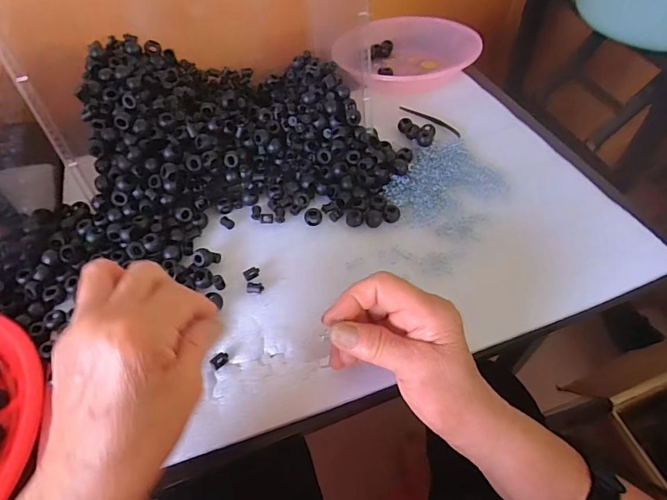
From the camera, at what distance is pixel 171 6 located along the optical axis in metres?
0.468

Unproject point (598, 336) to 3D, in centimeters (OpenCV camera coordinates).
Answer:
(68.0, 22.2, 107.2)

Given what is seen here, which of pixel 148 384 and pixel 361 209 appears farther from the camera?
pixel 361 209

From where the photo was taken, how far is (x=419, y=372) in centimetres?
25.2

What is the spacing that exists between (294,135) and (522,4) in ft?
2.234

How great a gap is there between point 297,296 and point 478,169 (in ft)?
0.767

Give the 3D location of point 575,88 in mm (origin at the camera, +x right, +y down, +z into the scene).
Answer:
(463, -309, 798)

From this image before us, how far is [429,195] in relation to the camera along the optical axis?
1.377 ft

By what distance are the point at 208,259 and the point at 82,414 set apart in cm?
19.6

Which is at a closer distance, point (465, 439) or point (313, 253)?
point (465, 439)

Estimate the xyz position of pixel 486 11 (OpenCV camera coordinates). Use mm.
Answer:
(320, -498, 871)

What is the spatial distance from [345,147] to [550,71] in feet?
2.106

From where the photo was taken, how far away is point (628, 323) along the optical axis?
3.336 ft

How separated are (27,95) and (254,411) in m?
0.313

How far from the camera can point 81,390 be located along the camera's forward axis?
7.92 inches

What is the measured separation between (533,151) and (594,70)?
0.471 meters

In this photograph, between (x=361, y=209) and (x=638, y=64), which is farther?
(x=638, y=64)

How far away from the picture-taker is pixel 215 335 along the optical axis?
0.273m

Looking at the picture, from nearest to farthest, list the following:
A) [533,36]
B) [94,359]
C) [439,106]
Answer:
1. [94,359]
2. [439,106]
3. [533,36]

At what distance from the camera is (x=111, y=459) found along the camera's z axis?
0.623 ft

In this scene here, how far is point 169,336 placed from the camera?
0.218 metres

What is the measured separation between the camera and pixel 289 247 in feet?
1.317

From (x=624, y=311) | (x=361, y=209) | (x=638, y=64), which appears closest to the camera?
(x=361, y=209)
